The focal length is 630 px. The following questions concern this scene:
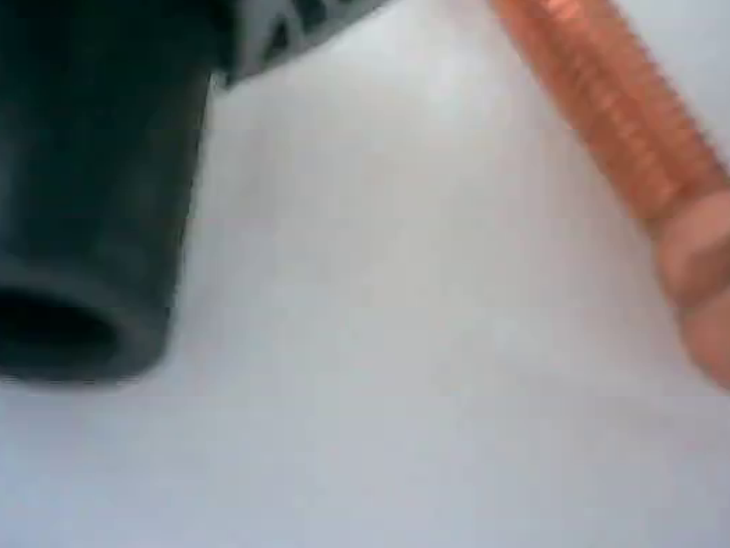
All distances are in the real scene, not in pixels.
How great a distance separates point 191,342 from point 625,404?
105mm

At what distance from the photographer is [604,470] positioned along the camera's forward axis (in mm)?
162

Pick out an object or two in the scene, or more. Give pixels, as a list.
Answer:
- black sleeve (66, 207)
- copper bolt (606, 111)

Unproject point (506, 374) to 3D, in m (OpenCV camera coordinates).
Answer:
(0.034, 0.024, 0.151)

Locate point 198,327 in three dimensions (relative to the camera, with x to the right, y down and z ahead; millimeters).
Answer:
(-39, 13, 151)

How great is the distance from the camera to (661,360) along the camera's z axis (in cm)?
14.7

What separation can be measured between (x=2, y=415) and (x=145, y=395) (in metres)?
0.040

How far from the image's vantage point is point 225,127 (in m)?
0.128

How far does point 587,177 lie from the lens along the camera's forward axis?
12.9 centimetres

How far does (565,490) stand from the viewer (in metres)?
0.166

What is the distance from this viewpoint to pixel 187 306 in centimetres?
14.8

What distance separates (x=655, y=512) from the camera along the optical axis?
0.167 meters

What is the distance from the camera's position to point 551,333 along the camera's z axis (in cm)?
14.5

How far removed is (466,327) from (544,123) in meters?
0.049

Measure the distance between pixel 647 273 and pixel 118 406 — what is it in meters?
0.131
